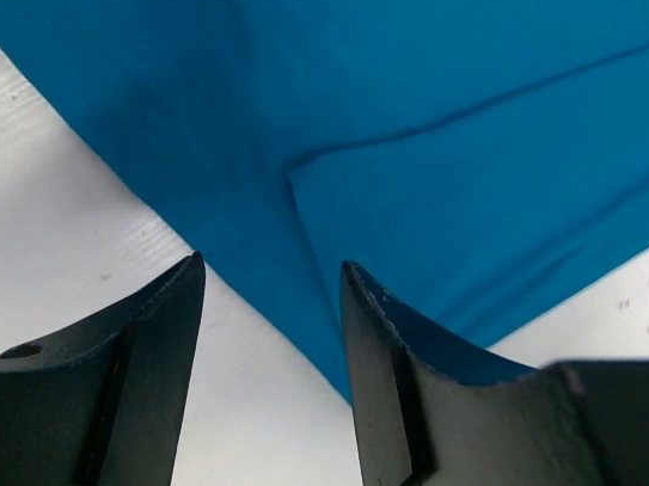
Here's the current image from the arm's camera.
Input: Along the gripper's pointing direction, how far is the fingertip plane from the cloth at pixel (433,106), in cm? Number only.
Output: 9.7
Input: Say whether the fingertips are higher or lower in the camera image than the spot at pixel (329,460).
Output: higher
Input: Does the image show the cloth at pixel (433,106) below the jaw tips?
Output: no
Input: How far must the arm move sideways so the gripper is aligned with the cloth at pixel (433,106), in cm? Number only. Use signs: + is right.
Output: +7.1
